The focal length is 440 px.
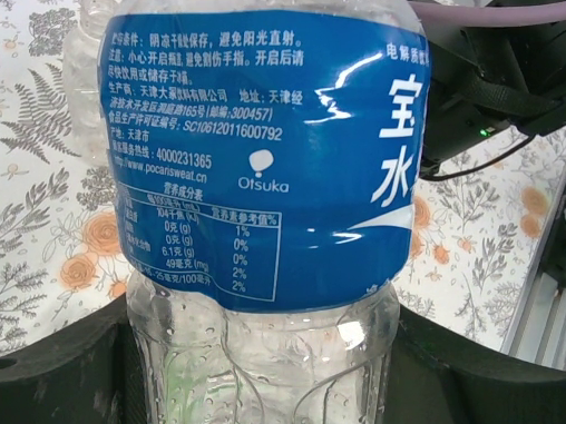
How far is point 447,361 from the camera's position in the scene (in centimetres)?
7.6

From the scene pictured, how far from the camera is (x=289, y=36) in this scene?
6.2cm

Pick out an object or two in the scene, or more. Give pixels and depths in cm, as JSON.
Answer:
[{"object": "label", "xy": [256, 161], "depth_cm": 6.5}]

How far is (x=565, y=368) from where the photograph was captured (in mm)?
473

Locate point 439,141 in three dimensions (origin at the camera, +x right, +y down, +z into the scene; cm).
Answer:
(10.2, -4.6, 29.2)

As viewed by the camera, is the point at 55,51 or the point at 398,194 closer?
the point at 398,194

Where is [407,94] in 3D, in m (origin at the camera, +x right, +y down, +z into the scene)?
(0.020, -0.019, 0.073)

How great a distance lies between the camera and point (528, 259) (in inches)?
20.50

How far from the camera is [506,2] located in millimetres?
250

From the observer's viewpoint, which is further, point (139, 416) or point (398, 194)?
point (139, 416)

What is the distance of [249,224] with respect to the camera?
6.8 cm

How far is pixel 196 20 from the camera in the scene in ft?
0.210

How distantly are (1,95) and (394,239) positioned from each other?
1.478 feet

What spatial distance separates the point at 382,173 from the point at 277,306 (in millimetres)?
28

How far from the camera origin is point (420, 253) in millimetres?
477

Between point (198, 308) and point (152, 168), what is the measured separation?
29mm

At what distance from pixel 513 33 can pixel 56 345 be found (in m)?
0.273

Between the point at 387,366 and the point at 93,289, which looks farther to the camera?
the point at 93,289
